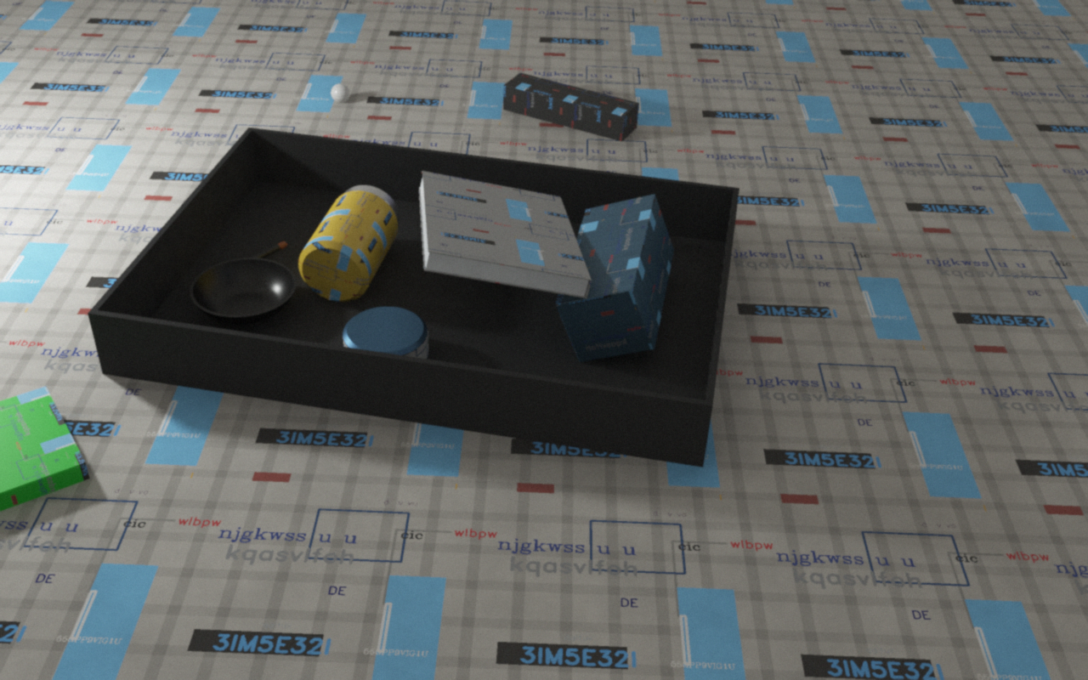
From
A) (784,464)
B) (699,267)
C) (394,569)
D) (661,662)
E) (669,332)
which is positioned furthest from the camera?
(699,267)

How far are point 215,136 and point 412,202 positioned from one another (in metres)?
0.32

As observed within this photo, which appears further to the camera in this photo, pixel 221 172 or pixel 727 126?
pixel 727 126

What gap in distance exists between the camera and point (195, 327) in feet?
3.68

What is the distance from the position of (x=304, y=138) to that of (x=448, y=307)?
1.043 feet

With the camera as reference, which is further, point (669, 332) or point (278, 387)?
point (669, 332)

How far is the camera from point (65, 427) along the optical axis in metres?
1.08

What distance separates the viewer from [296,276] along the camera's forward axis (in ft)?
4.34

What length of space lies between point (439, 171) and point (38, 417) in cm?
55.0

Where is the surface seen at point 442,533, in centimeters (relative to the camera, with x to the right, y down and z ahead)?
(-8.8, 16.7, 102.3)

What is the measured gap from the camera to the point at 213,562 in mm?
988

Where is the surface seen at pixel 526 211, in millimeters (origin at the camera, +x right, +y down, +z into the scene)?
(-19, -141, 1295)

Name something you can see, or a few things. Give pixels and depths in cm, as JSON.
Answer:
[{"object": "ball", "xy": [340, 93], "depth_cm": 165.9}, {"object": "book", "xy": [500, 235], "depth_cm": 120.7}]

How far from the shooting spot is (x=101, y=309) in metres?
1.15

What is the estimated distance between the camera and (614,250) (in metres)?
1.23

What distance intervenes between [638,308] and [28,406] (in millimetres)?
586

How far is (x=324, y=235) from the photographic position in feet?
4.10

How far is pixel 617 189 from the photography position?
1.39 m
